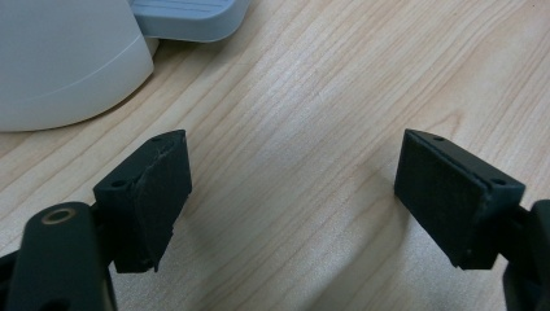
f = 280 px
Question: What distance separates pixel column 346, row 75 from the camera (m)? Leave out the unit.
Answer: 0.126

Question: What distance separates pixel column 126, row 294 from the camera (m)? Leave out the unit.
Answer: 0.088

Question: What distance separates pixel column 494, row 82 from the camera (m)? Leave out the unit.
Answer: 0.125

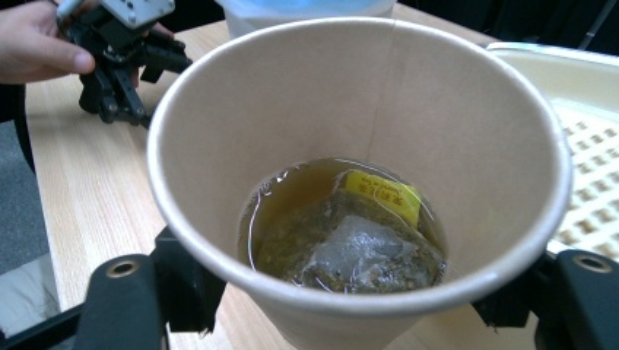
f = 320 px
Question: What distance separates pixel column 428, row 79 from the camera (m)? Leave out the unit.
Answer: 0.092

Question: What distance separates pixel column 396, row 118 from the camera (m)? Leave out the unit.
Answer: 0.111

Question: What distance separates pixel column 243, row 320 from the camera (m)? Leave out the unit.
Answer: 0.203

